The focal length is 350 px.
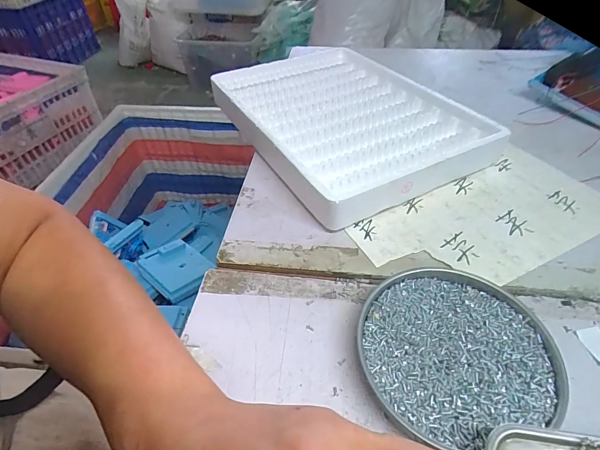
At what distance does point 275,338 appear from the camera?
0.925ft

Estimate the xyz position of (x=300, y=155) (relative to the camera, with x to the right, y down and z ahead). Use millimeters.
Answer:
(1, -79, 396)

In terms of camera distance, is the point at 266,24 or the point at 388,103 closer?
the point at 388,103

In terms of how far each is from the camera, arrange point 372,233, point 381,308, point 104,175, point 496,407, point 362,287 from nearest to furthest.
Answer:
point 496,407 → point 381,308 → point 362,287 → point 372,233 → point 104,175

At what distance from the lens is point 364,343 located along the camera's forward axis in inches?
10.51

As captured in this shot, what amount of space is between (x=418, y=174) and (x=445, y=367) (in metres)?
0.182

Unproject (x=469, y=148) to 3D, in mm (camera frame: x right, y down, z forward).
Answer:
(184, -83, 381)

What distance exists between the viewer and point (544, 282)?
0.995 ft

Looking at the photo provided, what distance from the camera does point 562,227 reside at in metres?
0.349

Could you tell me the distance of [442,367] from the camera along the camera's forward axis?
256mm

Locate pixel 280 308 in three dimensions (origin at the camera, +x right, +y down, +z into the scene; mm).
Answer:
(-17, 72, 302)

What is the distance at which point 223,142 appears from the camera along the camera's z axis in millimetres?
1140

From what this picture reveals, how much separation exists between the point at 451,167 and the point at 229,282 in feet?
0.846

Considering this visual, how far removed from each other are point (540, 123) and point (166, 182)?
1.154 m

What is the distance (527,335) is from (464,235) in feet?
0.357

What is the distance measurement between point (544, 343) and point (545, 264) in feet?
0.307

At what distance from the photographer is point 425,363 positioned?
10.12 inches

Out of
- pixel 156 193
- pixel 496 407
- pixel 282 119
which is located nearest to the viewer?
pixel 496 407

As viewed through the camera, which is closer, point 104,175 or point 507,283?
point 507,283

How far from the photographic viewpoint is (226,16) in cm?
190.8

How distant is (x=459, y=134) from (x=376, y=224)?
6.76 inches

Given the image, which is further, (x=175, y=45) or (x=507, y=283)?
(x=175, y=45)

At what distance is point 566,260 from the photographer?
1.050 feet
